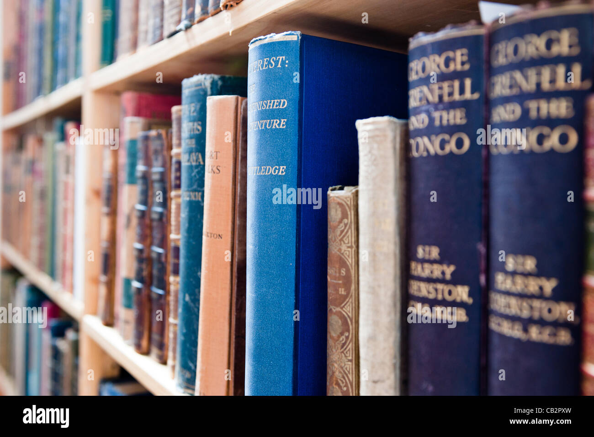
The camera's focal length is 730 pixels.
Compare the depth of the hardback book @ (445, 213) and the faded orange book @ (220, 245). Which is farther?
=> The faded orange book.
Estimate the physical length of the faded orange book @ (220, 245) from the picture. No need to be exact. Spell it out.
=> Twenty-one centimetres.
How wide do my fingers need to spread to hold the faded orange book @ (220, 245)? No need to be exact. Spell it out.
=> Three centimetres.
